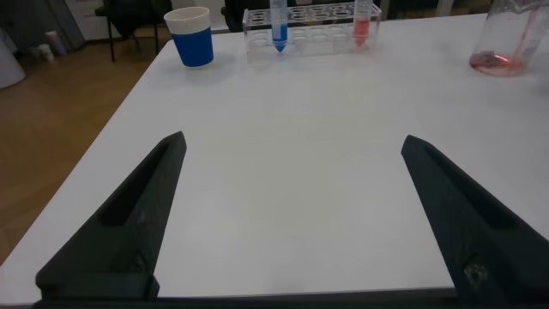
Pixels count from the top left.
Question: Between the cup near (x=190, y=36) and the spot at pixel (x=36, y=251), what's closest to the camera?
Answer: The spot at pixel (x=36, y=251)

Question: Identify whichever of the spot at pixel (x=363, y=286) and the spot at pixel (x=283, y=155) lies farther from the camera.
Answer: The spot at pixel (x=283, y=155)

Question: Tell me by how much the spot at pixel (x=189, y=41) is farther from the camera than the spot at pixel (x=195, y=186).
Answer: 168 mm

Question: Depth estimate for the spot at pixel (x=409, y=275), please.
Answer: 217 mm

